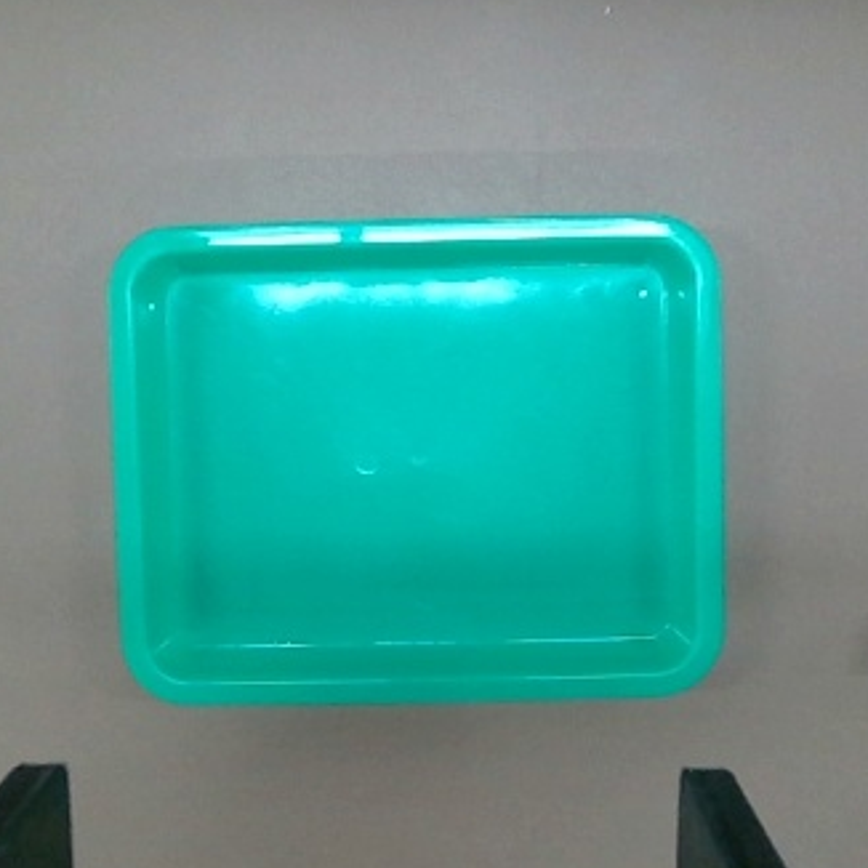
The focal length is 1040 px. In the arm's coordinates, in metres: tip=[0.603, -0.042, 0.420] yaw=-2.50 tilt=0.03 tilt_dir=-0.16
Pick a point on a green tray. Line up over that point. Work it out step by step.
Green tray: at (419, 453)
Going straight down, the gripper lands at: (440, 458)
Error right in the picture ≈ -0.013 m
Error up in the picture ≈ 0.003 m
Picture right, in the arm's axes = (cos(yaw), sin(yaw)) = (cos(-2.50), sin(-2.50)) = (-0.801, -0.598)
Picture up, in the arm's axes = (-sin(yaw), cos(yaw)) = (0.598, -0.801)
Move = error right × picture right + error up × picture up = -0.013 × (-0.801, -0.598) + 0.003 × (0.598, -0.801) = (0.012, 0.005) m
New position = tip + move = (0.603, -0.042) + (0.012, 0.005) = (0.615, -0.037) m
Length of the move = √(0.012² + 0.005²) = 0.013 m
Lined up to begin with (within 0.02 m)? 0.013 < 0.02, so yes
